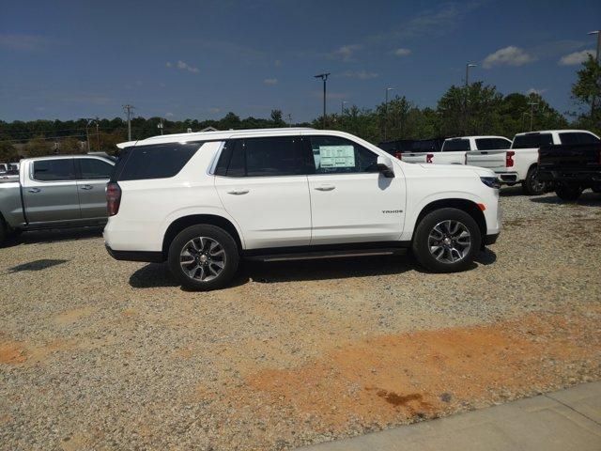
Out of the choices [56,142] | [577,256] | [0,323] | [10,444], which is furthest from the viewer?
[56,142]

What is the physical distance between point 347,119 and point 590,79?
27.7 m

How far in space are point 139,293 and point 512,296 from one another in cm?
434

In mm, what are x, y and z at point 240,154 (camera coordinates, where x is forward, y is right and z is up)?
(5750, -724, 861)

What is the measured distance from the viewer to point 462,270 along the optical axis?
6070 millimetres

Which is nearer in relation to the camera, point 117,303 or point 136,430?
point 136,430

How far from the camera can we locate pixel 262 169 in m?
5.73

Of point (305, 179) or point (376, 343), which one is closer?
point (376, 343)

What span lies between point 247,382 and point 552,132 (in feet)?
44.5

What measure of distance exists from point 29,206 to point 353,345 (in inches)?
335

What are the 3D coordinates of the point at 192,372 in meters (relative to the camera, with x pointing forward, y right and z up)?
(3.71, -0.85, -1.15)

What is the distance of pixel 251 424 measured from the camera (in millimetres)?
3000

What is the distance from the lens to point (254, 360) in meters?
3.88

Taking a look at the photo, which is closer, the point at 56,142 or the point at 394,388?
the point at 394,388

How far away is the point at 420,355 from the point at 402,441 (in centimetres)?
115

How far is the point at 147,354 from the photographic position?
4062mm

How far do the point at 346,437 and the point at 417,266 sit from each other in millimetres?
3926

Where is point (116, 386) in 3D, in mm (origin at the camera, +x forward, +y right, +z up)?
(3543, -1374, -1206)

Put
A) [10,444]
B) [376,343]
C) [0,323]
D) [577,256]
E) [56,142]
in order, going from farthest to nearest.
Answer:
[56,142] > [577,256] > [0,323] > [376,343] > [10,444]

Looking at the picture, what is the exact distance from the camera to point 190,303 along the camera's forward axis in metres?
5.33

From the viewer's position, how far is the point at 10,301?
5.85 metres

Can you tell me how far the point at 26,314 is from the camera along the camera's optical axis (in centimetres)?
531

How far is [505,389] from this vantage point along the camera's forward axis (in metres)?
3.27
